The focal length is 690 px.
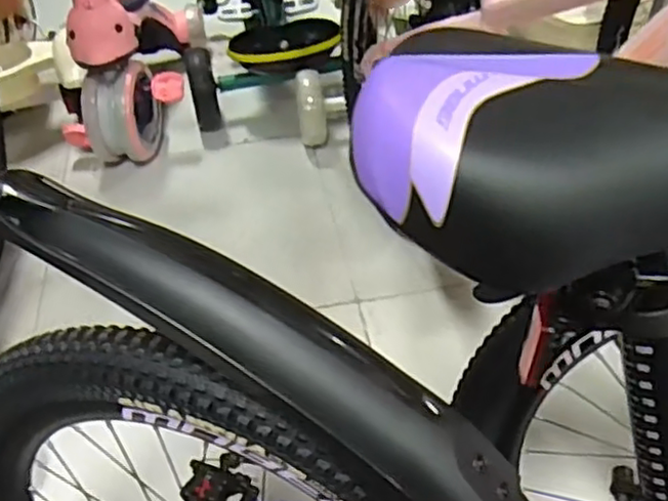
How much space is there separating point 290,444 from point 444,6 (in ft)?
2.397

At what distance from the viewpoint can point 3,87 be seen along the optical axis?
1.377m

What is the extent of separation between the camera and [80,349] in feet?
1.513

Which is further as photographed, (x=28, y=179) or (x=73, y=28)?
(x=73, y=28)

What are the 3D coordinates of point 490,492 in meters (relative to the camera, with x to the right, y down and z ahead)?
(0.089, 0.139, 0.391)

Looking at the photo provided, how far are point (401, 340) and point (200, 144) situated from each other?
728 mm

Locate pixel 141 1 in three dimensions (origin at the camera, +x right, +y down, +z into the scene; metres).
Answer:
(-0.428, -0.549, 1.547)

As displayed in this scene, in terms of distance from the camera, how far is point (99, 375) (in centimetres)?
44.9

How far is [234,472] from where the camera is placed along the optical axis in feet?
1.906

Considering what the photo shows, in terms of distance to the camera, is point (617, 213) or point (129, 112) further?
point (129, 112)

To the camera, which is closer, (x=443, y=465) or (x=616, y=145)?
(x=616, y=145)

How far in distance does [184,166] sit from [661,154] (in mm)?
1380

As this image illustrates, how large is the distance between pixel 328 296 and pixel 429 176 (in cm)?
100.5

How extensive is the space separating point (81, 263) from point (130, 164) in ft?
3.860

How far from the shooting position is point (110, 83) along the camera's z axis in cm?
139.1

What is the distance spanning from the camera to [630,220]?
0.240 metres

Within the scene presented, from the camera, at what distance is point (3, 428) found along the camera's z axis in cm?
55.4

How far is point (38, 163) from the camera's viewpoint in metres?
1.586

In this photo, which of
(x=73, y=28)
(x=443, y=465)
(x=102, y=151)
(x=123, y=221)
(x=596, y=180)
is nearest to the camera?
(x=596, y=180)

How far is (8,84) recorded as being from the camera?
4.590 ft

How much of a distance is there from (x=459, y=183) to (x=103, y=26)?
1.249 metres

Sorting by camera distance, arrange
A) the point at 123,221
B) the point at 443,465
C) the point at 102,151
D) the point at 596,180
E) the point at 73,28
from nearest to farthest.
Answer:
the point at 596,180 → the point at 443,465 → the point at 123,221 → the point at 73,28 → the point at 102,151

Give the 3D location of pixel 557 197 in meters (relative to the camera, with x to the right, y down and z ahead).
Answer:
(0.074, -0.017, 0.236)
